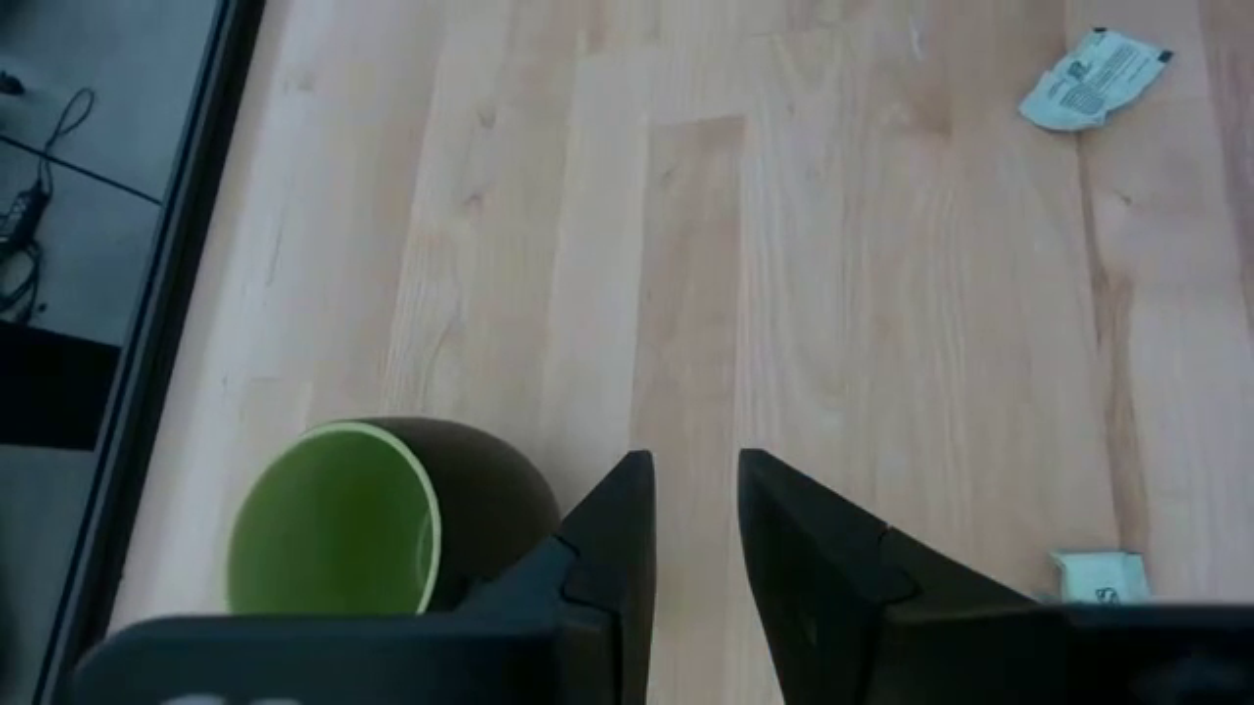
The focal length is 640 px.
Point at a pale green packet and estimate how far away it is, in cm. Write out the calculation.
Position in the image: (1094, 81)
Edge pixels: (1045, 126), (1139, 41)
Apparent size = sqrt((1139 - 1045)^2 + (126 - 41)^2) = 127 px
Actual size ≈ 5.0 cm
Distance from the camera = focal length * actual size / apparent size = 640 * 5.0 / 127 = 25.2 cm
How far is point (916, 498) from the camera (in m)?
0.244
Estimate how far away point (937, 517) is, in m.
0.241
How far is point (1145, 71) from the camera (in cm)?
25.7
